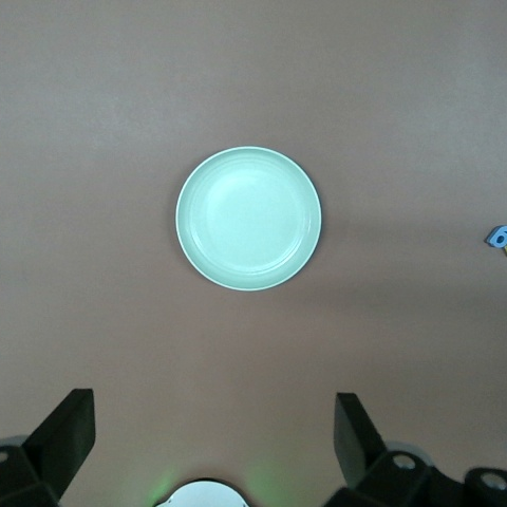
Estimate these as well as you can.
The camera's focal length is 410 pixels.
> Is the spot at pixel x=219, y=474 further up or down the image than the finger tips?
Down.
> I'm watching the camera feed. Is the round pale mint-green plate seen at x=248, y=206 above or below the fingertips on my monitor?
Above.
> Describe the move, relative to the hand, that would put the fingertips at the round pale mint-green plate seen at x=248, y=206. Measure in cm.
2.0 centimetres to the right / 9.8 centimetres up / 42.6 centimetres forward.
